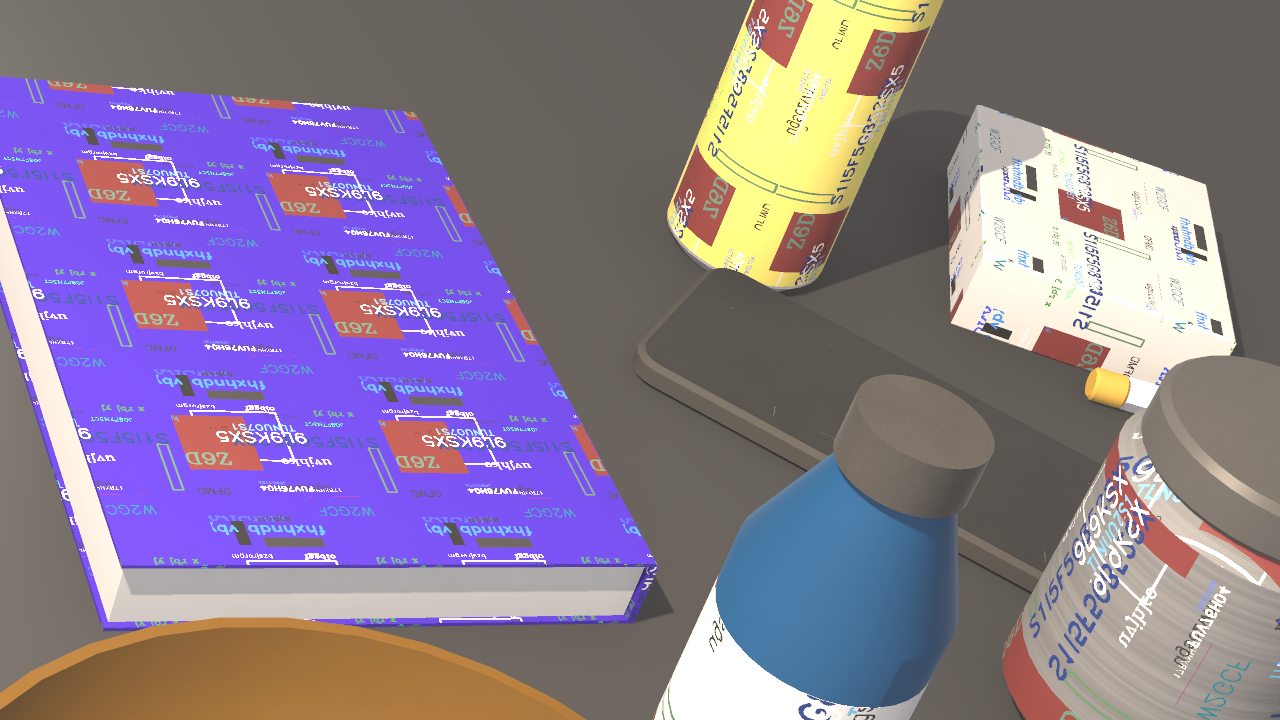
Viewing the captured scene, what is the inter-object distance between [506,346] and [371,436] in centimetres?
6.6

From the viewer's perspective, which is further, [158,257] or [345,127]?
[345,127]

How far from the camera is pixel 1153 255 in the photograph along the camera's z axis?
882mm

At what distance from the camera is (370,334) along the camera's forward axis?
0.710 metres

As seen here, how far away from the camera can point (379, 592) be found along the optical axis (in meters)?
0.643

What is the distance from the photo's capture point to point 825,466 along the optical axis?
54.6 centimetres

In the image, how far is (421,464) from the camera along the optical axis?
671 mm

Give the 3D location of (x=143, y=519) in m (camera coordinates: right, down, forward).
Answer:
(-0.116, 0.037, 0.619)

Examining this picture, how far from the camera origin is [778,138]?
80.2 cm

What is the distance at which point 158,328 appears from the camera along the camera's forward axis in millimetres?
680

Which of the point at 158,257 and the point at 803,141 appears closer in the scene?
the point at 158,257

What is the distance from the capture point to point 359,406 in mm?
682

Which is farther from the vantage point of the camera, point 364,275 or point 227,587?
point 364,275

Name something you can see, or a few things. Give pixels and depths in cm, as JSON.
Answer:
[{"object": "bottle", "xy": [843, 572], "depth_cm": 53.7}]

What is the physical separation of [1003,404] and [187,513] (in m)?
0.301

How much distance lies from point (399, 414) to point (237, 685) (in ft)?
0.452

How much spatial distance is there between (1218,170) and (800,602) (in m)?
0.534

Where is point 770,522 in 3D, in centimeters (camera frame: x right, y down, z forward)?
(2.7, 3.4, 55.0)
